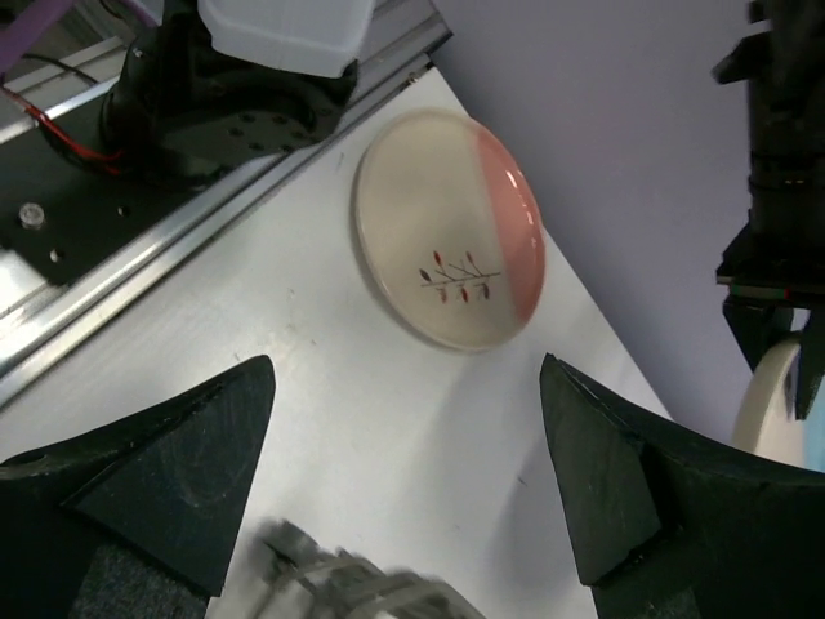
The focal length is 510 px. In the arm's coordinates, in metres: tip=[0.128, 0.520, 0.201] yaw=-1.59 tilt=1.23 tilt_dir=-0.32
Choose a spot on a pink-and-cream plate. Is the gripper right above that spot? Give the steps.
Pink-and-cream plate: pixel (447, 218)
Spot straight below the gripper: (209, 400)
Error right in the image ≈ 0.177 m
Error up in the image ≈ 0.158 m
Image right, in the arm's axes = (cos(yaw), sin(yaw)) = (cos(-1.59), sin(-1.59)) = (-0.019, -1.000)
Image up, in the arm's axes = (-sin(yaw), cos(yaw)) = (1.000, -0.019)
Move = error right * image right + error up * image up = 0.177 * (-0.019, -1.000) + 0.158 * (1.000, -0.019) = (0.155, -0.180) m
New position = tip + move = (0.128, 0.520) + (0.155, -0.180) = (0.283, 0.340) m
Distance to move = sqrt(0.155^2 + (-0.180)^2) = 0.238 m
Lined up (within 0.02 m)? 0.238 >= 0.02, so no
